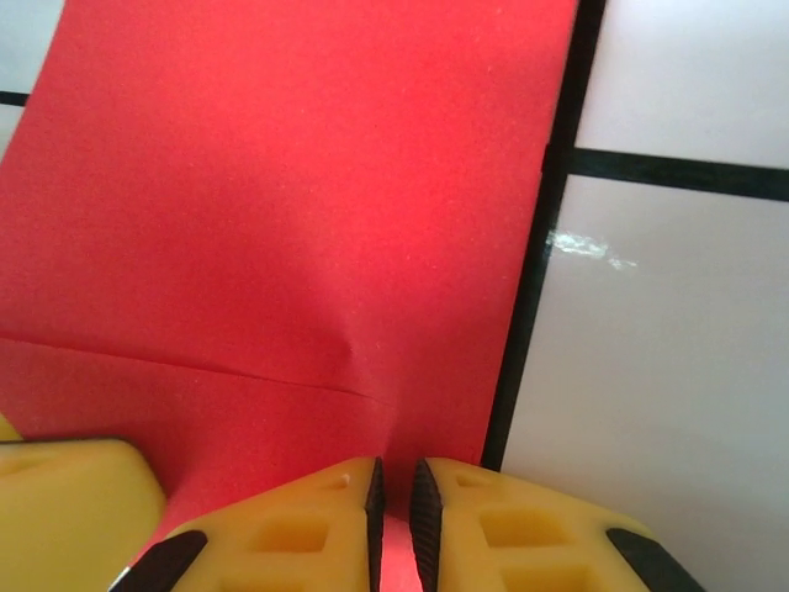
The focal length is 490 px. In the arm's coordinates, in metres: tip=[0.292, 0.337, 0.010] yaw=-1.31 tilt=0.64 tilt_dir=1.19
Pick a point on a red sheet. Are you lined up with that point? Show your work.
Red sheet: at (269, 200)
Where the gripper would land if lowered straight down: (404, 481)
Error right in the picture ≈ -0.029 m
Error up in the picture ≈ 0.054 m
Picture right, in the arm's axes = (cos(yaw), sin(yaw)) = (cos(-1.31), sin(-1.31)) = (0.258, -0.966)
Picture up, in the arm's axes = (-sin(yaw), cos(yaw)) = (0.966, 0.258)
Move = error right · picture right + error up · picture up = -0.029 · (0.258, -0.966) + 0.054 · (0.966, 0.258) = (0.045, 0.042) m
Target = tip + move = (0.292, 0.337) + (0.045, 0.042) = (0.337, 0.379) m
Length of the move = √(0.045² + 0.042²) = 0.062 m
Lined up (within 0.02 m)? 0.062 ≥ 0.02, so no
